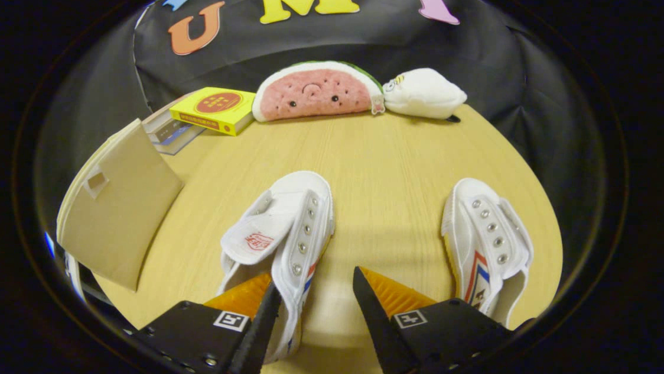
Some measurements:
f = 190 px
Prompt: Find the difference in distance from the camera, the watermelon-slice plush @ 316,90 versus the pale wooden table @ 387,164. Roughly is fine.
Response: Close to 0.07m.

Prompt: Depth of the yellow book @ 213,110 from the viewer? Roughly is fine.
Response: Somewhere near 0.38m.

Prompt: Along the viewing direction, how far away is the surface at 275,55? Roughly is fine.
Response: It's roughly 0.48m from the lens.

